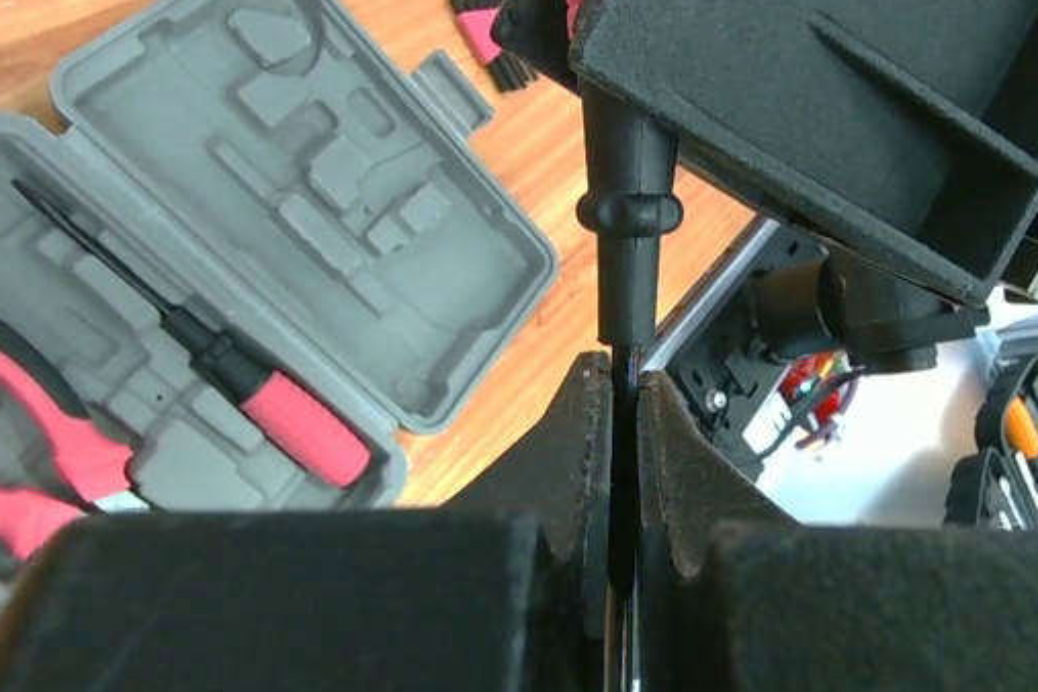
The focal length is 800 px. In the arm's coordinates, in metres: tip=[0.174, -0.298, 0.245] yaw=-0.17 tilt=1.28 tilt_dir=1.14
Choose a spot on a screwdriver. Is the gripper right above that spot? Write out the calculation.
Screwdriver: at (281, 408)
Spot straight below the gripper: (256, 447)
Gap right in the image ≈ 0.005 m
Gap up in the image ≈ 0.015 m
Image right, in the arm's axes = (cos(yaw), sin(yaw)) = (cos(-0.17), sin(-0.17)) = (0.986, -0.169)
Image up, in the arm's axes = (-sin(yaw), cos(yaw)) = (0.169, 0.986)
Move = gap right * image right + gap up * image up = 0.005 * (0.986, -0.169) + 0.015 * (0.169, 0.986) = (0.007, 0.014) m
New position = tip + move = (0.174, -0.298) + (0.007, 0.014) = (0.181, -0.284) m
Distance to move = sqrt(0.007^2 + 0.014^2) = 0.016 m
Lined up (within 0.02 m)? 0.016 < 0.02, so yes
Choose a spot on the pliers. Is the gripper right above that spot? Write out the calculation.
Pliers: at (23, 516)
Spot straight below the gripper: (256, 447)
Gap right in the image ≈ -0.069 m
Gap up in the image ≈ -0.028 m
Image right, in the arm's axes = (cos(yaw), sin(yaw)) = (cos(-0.17), sin(-0.17)) = (0.986, -0.169)
Image up, in the arm's axes = (-sin(yaw), cos(yaw)) = (0.169, 0.986)
Move = gap right * image right + gap up * image up = -0.069 * (0.986, -0.169) + (-0.028) * (0.169, 0.986) = (-0.073, -0.016) m
New position = tip + move = (0.174, -0.298) + (-0.073, -0.016) = (0.101, -0.314) m
Distance to move = sqrt((-0.073)^2 + (-0.016)^2) = 0.075 m
Lined up (within 0.02 m)? 0.075 >= 0.02, so no
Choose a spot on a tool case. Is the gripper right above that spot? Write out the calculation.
Tool case: at (295, 187)
Spot straight below the gripper: (256, 447)
Gap right in the image ≈ 0.000 m
Gap up in the image ≈ 0.111 m
Image right, in the arm's axes = (cos(yaw), sin(yaw)) = (cos(-0.17), sin(-0.17)) = (0.986, -0.169)
Image up, in the arm's axes = (-sin(yaw), cos(yaw)) = (0.169, 0.986)
Move = gap right * image right + gap up * image up = 0.000 * (0.986, -0.169) + 0.111 * (0.169, 0.986) = (0.019, 0.109) m
New position = tip + move = (0.174, -0.298) + (0.019, 0.109) = (0.193, -0.189) m
Distance to move = sqrt(0.019^2 + 0.109^2) = 0.111 m
Lined up (within 0.02 m)? 0.111 >= 0.02, so no
